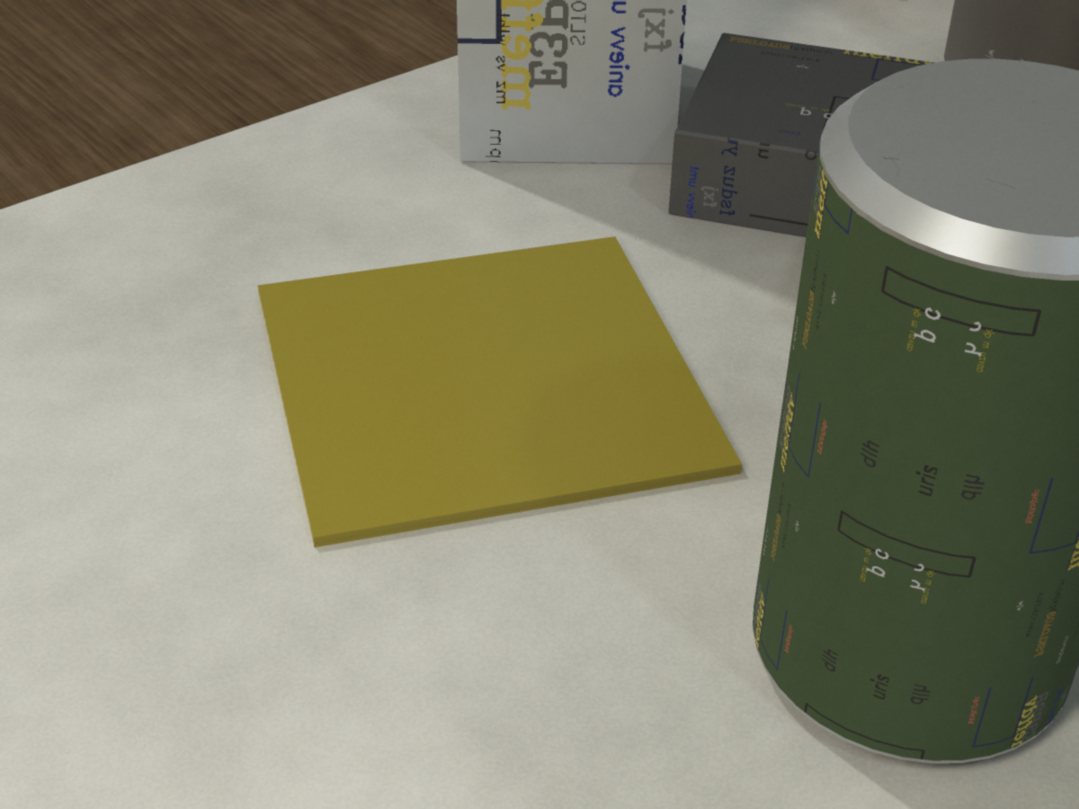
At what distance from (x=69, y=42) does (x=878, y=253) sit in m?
1.907

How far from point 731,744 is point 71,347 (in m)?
0.206

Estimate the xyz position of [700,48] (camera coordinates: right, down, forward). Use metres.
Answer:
(0.057, -0.125, 0.547)

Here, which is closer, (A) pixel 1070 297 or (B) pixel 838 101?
(A) pixel 1070 297

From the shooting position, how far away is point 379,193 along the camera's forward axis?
46.9 cm

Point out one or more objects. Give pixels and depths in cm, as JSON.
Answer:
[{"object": "tile", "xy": [483, 389], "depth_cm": 39.0}]

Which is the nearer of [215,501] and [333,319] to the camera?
[215,501]

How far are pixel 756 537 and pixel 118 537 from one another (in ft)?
0.476

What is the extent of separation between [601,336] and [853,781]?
147 mm

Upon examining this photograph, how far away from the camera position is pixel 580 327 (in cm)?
41.1

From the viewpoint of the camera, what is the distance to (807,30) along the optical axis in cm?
56.0

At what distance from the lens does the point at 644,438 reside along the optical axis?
37.6 cm

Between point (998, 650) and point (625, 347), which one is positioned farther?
point (625, 347)

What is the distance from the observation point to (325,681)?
1.048 ft

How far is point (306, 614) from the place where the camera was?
1.096 feet

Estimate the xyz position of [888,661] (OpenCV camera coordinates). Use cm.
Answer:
(6.4, 4.7, 28.6)

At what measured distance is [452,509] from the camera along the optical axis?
1.168ft

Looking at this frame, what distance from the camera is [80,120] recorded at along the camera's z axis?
71.78 inches
